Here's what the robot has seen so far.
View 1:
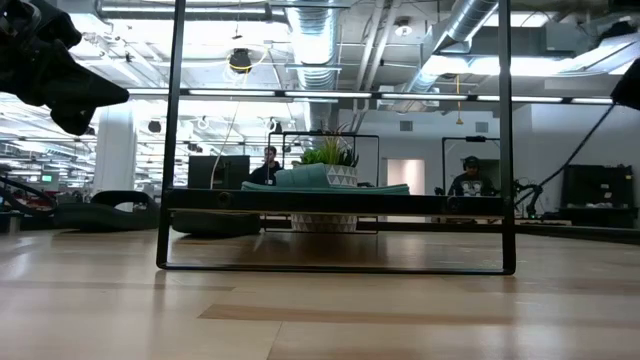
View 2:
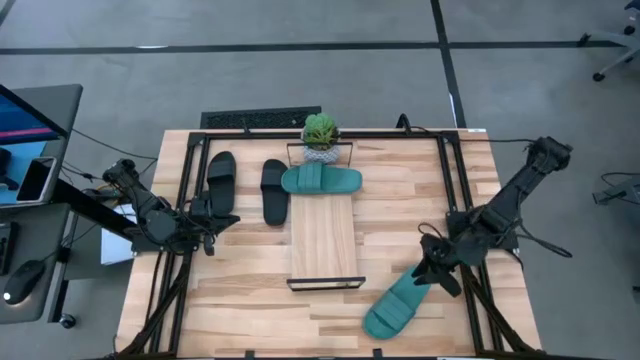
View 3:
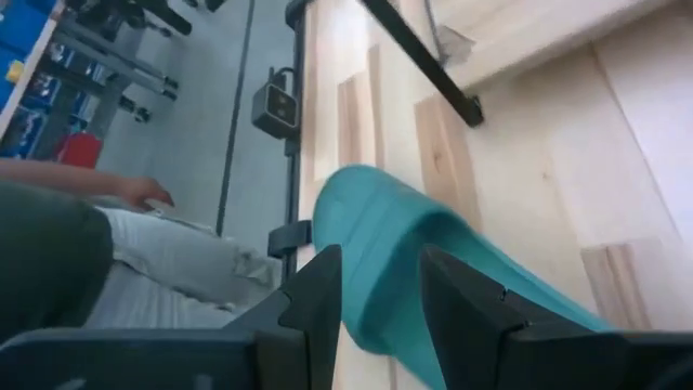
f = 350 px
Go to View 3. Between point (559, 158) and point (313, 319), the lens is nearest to point (313, 319).
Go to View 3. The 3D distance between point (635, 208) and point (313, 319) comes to 210 millimeters.
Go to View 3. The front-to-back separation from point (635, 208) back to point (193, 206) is 2056 millimeters.
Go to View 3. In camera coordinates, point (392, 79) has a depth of 345 millimeters.
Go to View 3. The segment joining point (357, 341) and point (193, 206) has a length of 2267 millimeters.
